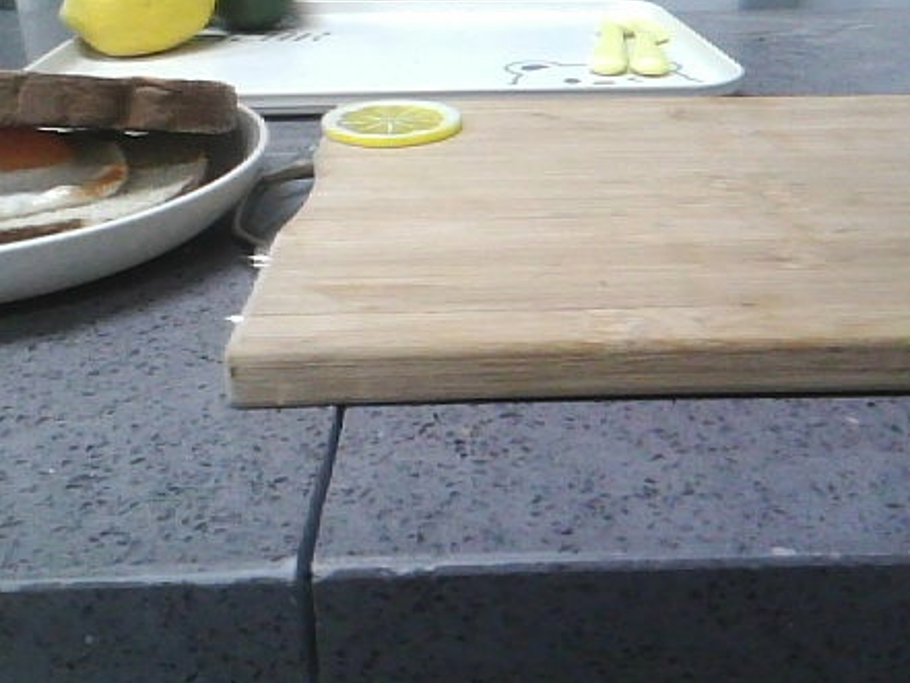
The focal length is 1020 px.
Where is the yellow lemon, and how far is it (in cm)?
(131, 1), 58.5 cm
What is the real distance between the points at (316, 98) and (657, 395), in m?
0.293
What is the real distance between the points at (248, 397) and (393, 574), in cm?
7.1
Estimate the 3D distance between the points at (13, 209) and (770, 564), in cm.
25.8
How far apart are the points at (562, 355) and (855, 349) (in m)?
0.075
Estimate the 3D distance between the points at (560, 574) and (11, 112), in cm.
23.3
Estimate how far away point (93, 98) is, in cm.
33.0
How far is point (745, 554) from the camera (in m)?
0.209
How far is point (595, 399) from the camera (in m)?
0.260
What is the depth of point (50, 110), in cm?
32.4
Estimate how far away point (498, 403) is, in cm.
25.9
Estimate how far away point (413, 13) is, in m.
0.731
